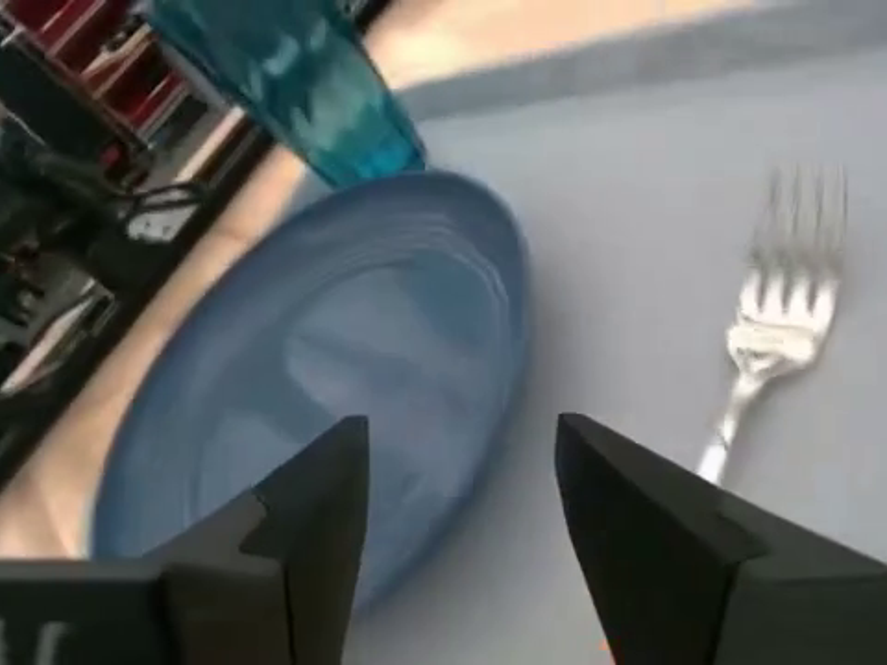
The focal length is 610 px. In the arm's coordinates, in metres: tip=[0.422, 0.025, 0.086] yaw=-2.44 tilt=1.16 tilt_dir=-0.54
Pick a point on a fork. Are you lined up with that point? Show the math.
Fork: pixel (769, 331)
Where the gripper would land if it went straight down: (639, 571)
Offset right in the image ≈ 0.054 m
Offset up in the image ≈ 0.061 m
Image right, in the arm's axes = (cos(yaw), sin(yaw)) = (cos(-2.44), sin(-2.44)) = (-0.764, -0.645)
Image up, in the arm's axes = (-sin(yaw), cos(yaw)) = (0.645, -0.764)
Move = offset right × image right + offset up × image up = 0.054 × (-0.764, -0.645) + 0.061 × (0.645, -0.764) = (-0.002, -0.081) m
Goal = tip + move = (0.422, 0.025) + (-0.002, -0.081) = (0.420, -0.056) m
Length of the move = √((-0.002)² + (-0.081)²) = 0.081 m
Lined up (within 0.02 m)? 0.081 ≥ 0.02, so no
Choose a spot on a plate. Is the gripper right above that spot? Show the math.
Plate: pixel (335, 377)
Where the gripper would land if it went straight down: (639, 571)
Offset right in the image ≈ -0.123 m
Offset up in the image ≈ 0.117 m
Image right, in the arm's axes = (cos(yaw), sin(yaw)) = (cos(-2.44), sin(-2.44)) = (-0.764, -0.645)
Image up, in the arm's axes = (-sin(yaw), cos(yaw)) = (0.645, -0.764)
Move = offset right × image right + offset up × image up = -0.123 × (-0.764, -0.645) + 0.117 × (0.645, -0.764) = (0.169, -0.010) m
Goal = tip + move = (0.422, 0.025) + (0.169, -0.010) = (0.591, 0.015) m
Length of the move = √(0.169² + (-0.010)²) = 0.169 m
Lined up (within 0.02 m)? 0.169 ≥ 0.02, so no
